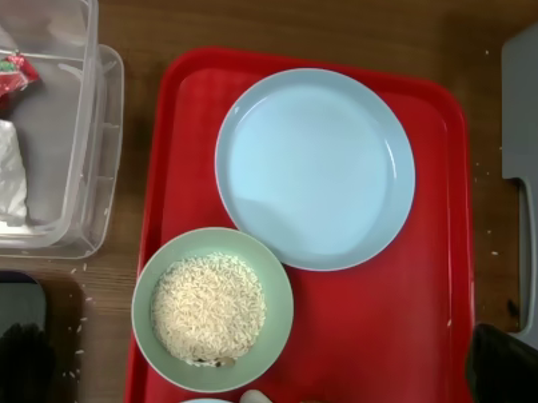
**Question:** Would you say the green bowl at x=215, y=239 is wider than 0.21 metres?
**Answer:** nope

**Question:** Tell me how far into the scene the green bowl at x=215, y=239 sits, measured from the camera.
**Answer:** 0.345 metres

